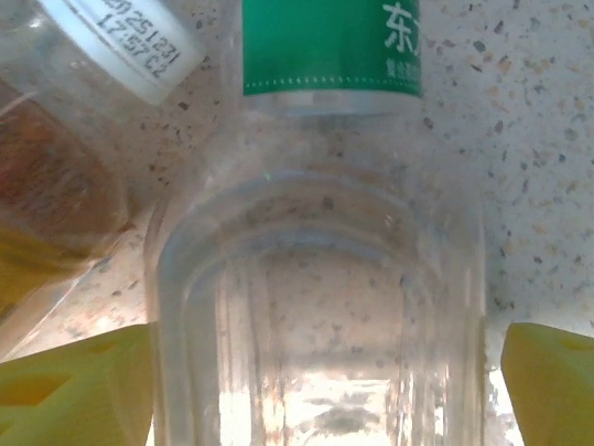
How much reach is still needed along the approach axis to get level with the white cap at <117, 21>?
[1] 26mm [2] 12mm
[2]
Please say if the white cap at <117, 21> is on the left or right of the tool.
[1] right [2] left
[2]
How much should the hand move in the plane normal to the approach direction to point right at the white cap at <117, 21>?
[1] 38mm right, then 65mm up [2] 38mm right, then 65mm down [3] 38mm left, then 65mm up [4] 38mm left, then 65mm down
[3]
